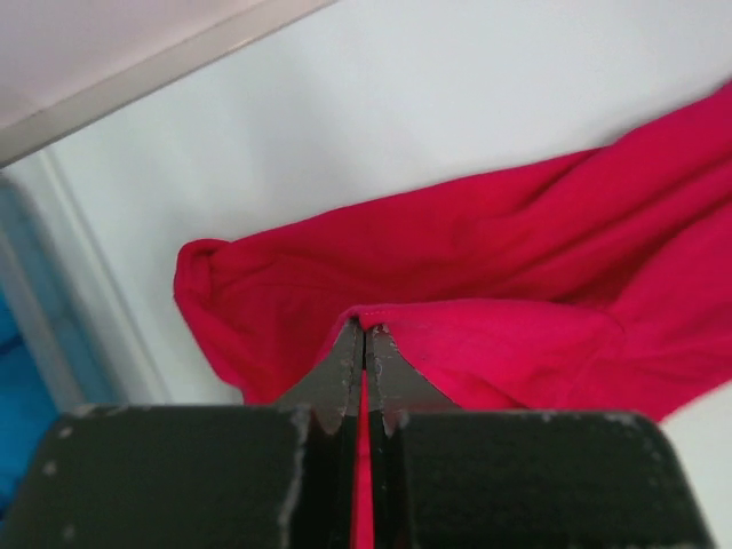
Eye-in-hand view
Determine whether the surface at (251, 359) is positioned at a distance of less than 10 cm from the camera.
No.
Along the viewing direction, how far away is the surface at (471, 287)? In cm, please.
The depth is 28.2 cm.
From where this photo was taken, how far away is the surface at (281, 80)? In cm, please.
Around 29.9 cm.
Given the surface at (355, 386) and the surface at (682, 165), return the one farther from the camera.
That's the surface at (682, 165).
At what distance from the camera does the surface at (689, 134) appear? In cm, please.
Depth: 28.3 cm.
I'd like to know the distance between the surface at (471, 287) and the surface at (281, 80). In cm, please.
Roughly 18.7 cm in a straight line.
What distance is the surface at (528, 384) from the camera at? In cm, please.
About 27.0 cm from the camera.
